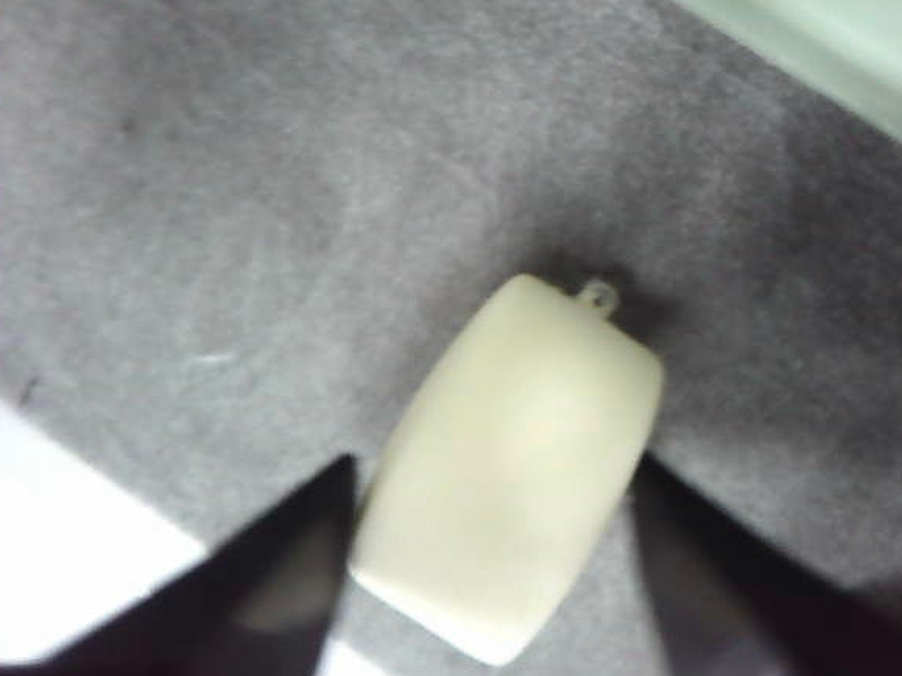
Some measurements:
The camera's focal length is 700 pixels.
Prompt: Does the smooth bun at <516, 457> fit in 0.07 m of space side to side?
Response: yep

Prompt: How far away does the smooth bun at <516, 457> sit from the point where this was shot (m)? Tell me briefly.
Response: Relative to the camera, the smooth bun at <516, 457> sits at a depth of 0.104 m.

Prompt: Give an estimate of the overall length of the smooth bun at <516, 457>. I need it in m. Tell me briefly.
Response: The physical length of the smooth bun at <516, 457> comes to roughly 0.064 m.

